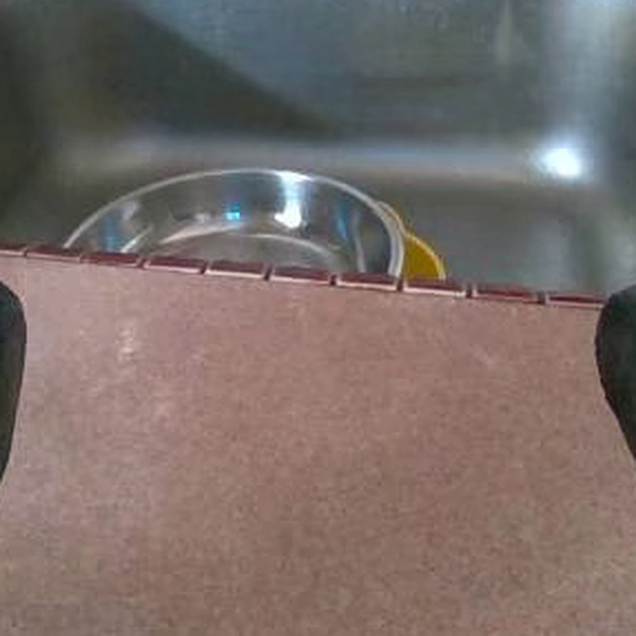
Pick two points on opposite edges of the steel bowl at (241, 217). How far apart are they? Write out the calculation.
Physical span ≈ 15.7 cm
Opposite edges: (107, 204), (404, 234)
Span in the image = √((404 - 107)² + (234 - 204)²) = 299 px
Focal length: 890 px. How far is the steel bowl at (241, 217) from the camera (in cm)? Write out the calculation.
Depth = focal length · physical span / span in the image = 890 · 15.7 / 299 = 46.7 cm
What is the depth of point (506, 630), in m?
0.172
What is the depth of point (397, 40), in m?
0.559
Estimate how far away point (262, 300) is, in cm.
26.0
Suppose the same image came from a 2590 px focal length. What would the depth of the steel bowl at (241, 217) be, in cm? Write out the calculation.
Depth = focal length · physical span / span in the image = 2590 · 15.7 / 299 = 136.0 cm
